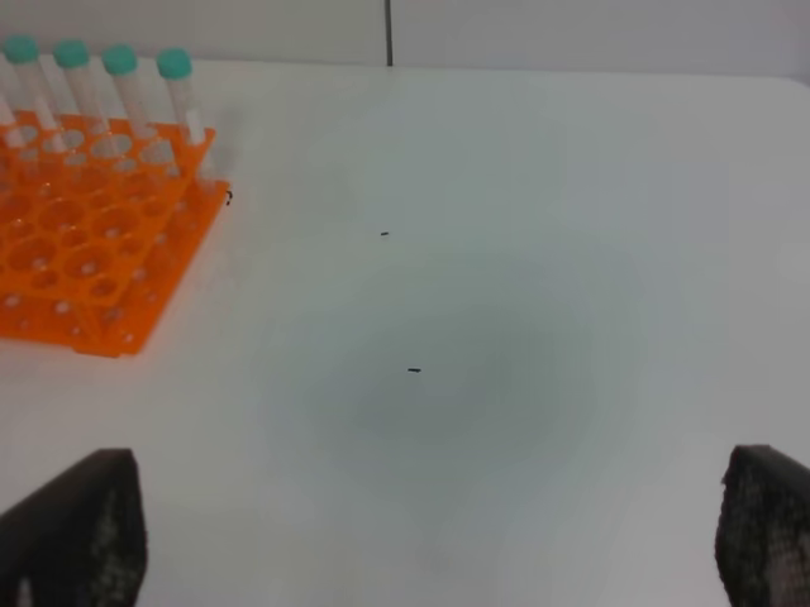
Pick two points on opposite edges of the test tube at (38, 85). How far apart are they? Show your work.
Actual size ≈ 6.5 cm
Opposite edges: (14, 36), (59, 128)
Apparent size = √((59 - 14)² + (128 - 36)²) = 102 px
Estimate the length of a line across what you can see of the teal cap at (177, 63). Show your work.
Actual size ≈ 2.0 cm
Opposite edges: (157, 63), (190, 63)
Apparent size = 190 - 157 = 33 px
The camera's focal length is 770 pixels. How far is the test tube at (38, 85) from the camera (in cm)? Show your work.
Distance from the camera = focal length × actual size / apparent size = 770 × 6.5 / 102 = 49.1 cm
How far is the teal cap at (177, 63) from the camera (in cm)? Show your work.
Distance from the camera = focal length × actual size / apparent size = 770 × 2.0 / 33 = 46.7 cm
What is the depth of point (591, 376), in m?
0.47
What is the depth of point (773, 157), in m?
0.60
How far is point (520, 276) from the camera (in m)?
0.52
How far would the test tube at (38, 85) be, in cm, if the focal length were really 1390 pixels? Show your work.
Distance from the camera = focal length × actual size / apparent size = 1390 × 6.5 / 102 = 88.6 cm
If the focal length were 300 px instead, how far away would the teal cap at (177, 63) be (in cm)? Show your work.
Distance from the camera = focal length × actual size / apparent size = 300 × 2.0 / 33 = 18.2 cm
